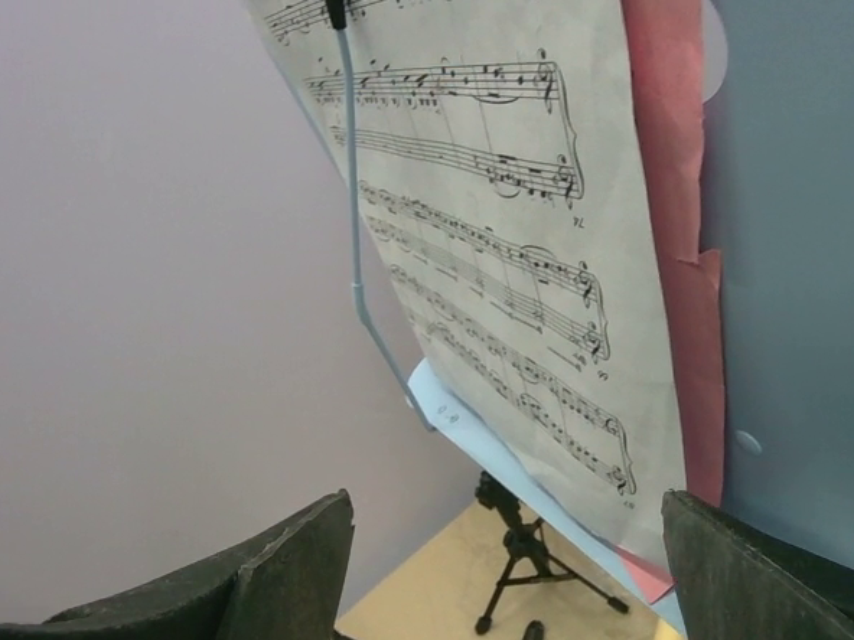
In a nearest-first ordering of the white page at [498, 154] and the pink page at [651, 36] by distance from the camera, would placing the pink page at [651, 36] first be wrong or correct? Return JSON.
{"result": "correct"}

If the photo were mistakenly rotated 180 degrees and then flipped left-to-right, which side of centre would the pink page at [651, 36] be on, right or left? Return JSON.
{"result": "right"}

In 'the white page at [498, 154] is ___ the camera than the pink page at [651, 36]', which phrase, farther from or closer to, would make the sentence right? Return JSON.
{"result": "farther from"}

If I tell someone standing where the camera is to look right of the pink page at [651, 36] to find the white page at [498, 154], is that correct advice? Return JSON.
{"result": "no"}

